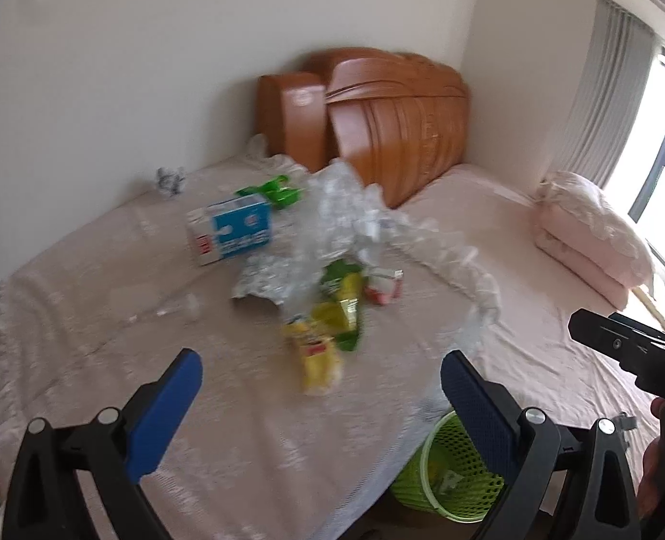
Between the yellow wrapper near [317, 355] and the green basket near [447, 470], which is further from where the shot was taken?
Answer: The green basket is further.
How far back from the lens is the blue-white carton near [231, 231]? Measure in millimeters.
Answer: That's 359 mm.
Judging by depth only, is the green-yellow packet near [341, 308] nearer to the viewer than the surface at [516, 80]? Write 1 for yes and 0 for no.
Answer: 1
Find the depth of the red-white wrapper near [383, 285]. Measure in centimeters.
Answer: I'd estimate 35.1 cm.
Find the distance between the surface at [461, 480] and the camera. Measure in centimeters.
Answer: Estimated at 59.9 cm.
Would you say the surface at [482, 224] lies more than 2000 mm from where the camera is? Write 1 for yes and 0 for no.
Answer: 0
